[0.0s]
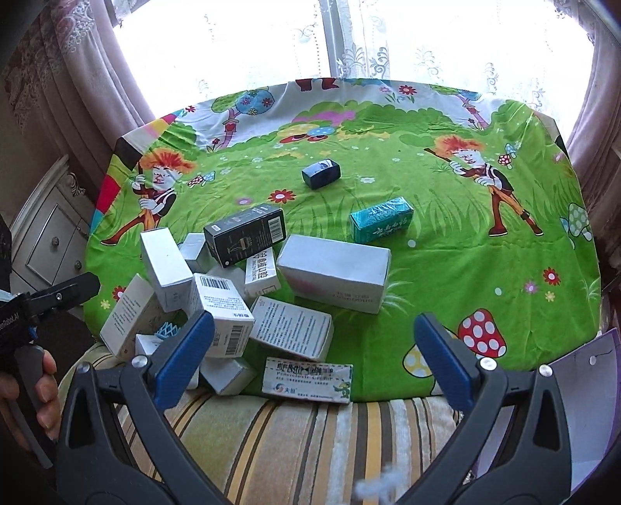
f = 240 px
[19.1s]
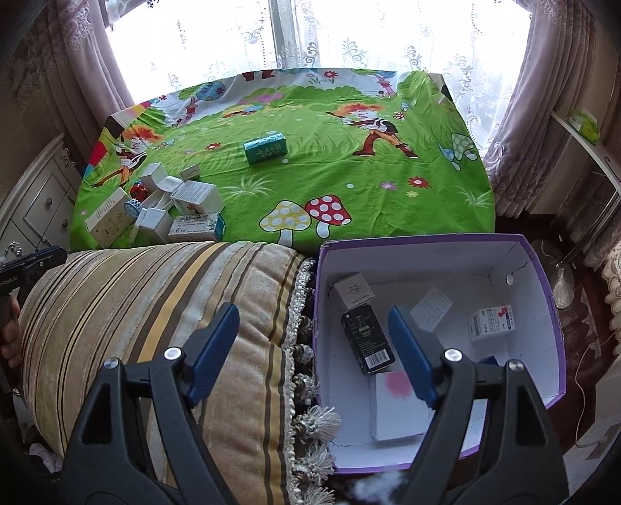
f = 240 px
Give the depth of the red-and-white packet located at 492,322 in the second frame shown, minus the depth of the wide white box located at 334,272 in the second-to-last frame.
75 millimeters
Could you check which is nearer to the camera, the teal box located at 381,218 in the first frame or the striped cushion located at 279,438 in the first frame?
the striped cushion
